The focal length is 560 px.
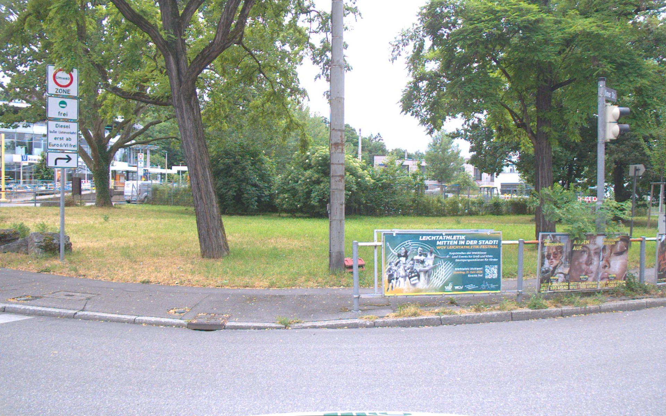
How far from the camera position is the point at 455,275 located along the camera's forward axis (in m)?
8.41

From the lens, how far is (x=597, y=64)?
12.9 meters

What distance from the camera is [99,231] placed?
60.4 ft

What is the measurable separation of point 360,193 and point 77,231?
51.1 ft

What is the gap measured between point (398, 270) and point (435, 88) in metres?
8.61

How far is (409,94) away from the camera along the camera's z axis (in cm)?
1555

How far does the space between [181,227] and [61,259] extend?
8.38m

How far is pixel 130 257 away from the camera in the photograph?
39.8ft

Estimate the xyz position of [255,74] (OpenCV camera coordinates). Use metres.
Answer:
(-2.41, -3.63, 16.32)

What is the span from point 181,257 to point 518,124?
10.2m

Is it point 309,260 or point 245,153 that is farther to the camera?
point 245,153

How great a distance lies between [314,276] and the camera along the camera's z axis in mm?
10488

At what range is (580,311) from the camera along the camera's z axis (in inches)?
330

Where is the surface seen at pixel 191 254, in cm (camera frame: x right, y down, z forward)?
(-345, 113, 1318)

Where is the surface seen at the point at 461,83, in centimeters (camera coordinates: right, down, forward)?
(298, -281, 1360)

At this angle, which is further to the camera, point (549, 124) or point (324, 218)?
point (324, 218)

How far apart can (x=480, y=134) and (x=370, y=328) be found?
24.1 m

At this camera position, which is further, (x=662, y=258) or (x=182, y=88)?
(x=182, y=88)

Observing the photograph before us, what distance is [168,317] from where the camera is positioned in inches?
314

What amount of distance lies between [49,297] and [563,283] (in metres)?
8.17

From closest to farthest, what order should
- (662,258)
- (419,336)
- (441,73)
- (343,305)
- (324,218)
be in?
(419,336), (343,305), (662,258), (441,73), (324,218)

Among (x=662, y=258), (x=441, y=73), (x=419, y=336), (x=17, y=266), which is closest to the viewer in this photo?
(x=419, y=336)

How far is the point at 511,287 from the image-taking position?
9.96m
